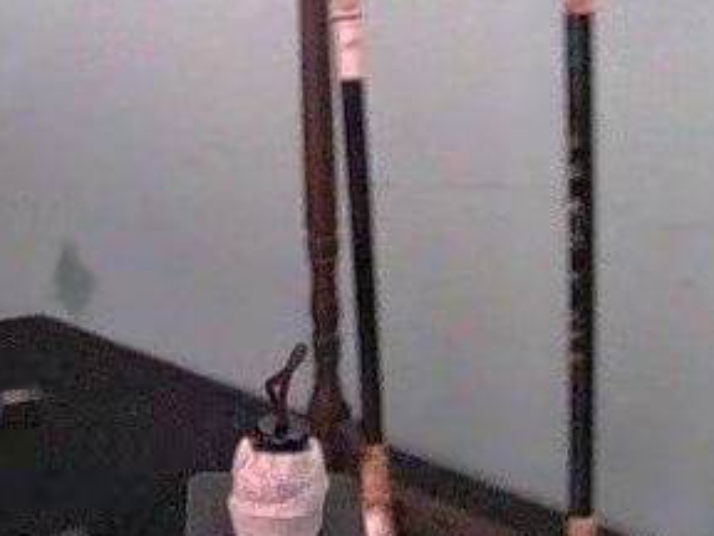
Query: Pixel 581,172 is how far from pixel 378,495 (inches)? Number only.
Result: 6.1
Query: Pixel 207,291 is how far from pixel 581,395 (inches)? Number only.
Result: 17.8
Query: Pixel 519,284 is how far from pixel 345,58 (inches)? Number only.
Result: 9.7
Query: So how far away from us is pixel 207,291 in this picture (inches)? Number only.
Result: 28.4
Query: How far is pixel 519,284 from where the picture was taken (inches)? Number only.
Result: 21.3
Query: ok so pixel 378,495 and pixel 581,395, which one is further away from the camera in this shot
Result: pixel 378,495
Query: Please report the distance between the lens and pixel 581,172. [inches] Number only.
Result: 11.2
